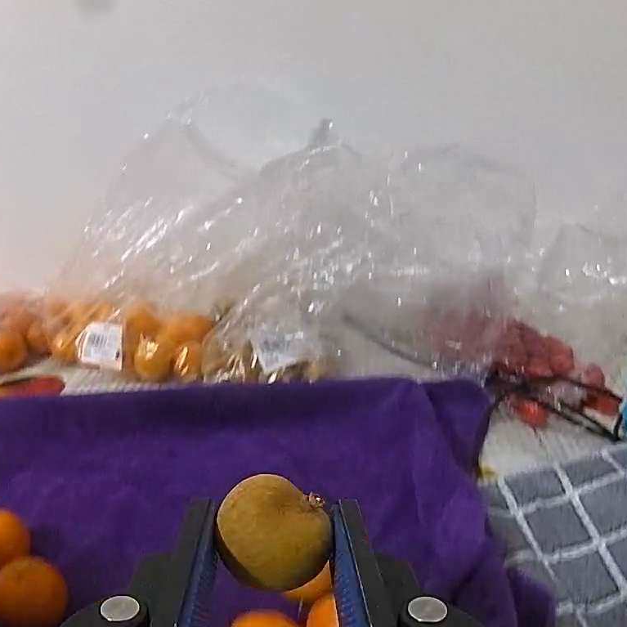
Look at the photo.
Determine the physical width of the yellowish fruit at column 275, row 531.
around 26 mm
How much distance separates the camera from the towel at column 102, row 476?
around 317 mm
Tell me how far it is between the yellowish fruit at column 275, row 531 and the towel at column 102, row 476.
around 244 mm
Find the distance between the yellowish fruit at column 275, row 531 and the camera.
around 104 mm
